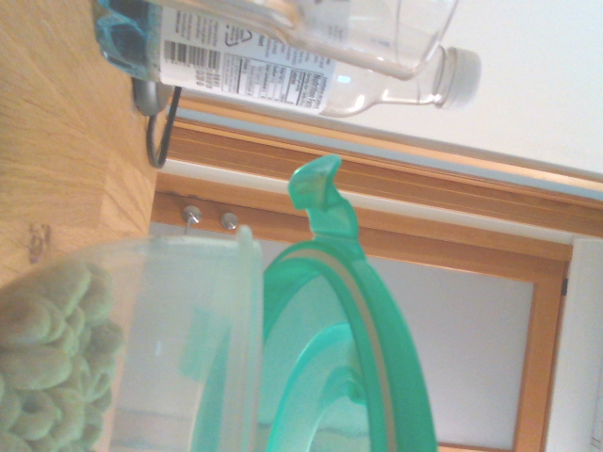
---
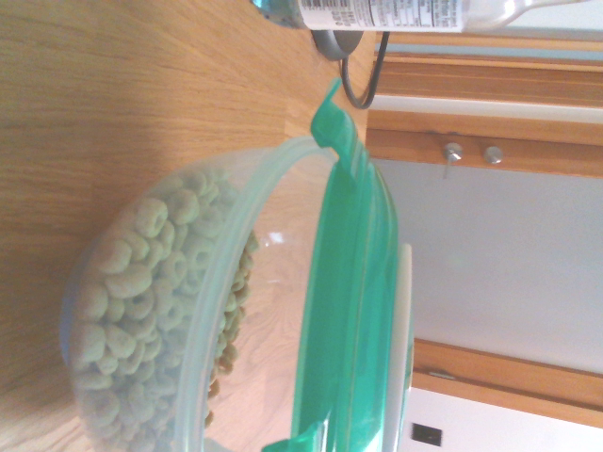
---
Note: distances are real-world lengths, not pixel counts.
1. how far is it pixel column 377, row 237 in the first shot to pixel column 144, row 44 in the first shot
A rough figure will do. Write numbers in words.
One hundred seventy-three centimetres.
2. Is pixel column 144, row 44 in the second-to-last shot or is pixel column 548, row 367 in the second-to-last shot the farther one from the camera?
Pixel column 548, row 367 in the second-to-last shot.
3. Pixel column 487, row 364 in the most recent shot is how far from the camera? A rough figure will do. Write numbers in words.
One hundred eighty-three centimetres.
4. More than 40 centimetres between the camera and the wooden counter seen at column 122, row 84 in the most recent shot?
Nope.
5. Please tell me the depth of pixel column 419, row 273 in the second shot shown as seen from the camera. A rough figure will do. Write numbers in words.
One hundred ninety-one centimetres.
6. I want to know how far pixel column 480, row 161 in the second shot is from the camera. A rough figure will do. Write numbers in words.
One hundred eighty-three centimetres.
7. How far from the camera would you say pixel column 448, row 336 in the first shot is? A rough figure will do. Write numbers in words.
Two hundred centimetres.
